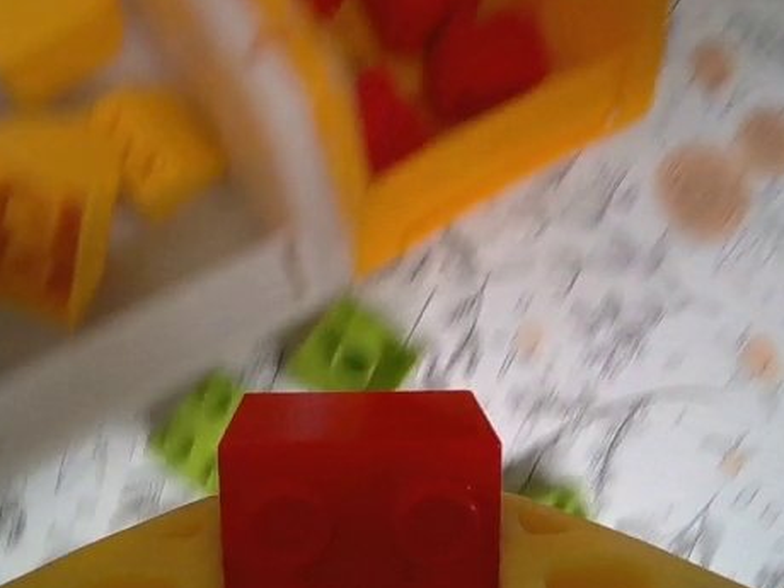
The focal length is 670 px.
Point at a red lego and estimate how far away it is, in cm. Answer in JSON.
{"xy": [362, 496], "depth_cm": 6.7}
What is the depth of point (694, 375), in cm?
24.3
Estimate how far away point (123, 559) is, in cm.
7.3
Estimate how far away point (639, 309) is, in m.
0.24
